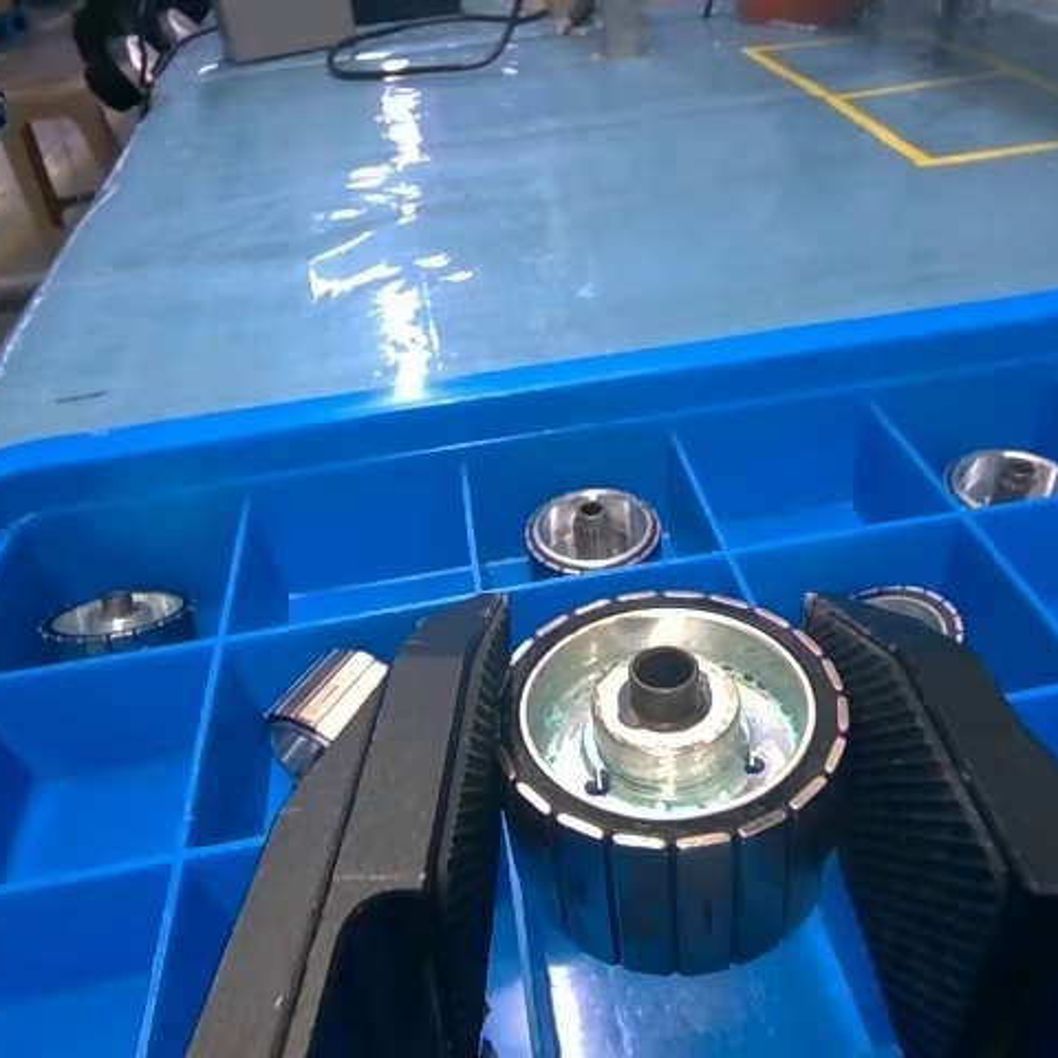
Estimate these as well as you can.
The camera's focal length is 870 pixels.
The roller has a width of 3 cm.
